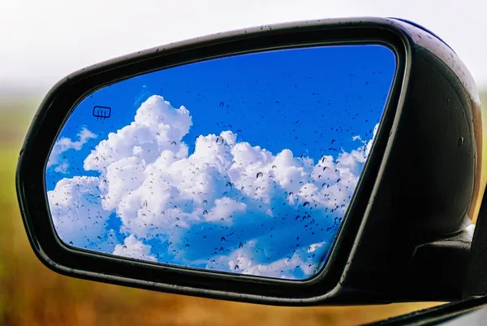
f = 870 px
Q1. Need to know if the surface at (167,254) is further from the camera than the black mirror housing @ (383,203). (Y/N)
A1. Y

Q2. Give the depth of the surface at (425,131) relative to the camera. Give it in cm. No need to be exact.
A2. about 43 centimetres

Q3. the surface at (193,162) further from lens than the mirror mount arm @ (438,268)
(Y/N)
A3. Y

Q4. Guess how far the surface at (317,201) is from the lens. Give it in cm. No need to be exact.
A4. about 53 centimetres

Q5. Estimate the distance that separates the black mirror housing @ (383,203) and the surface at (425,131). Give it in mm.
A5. about 41 millimetres

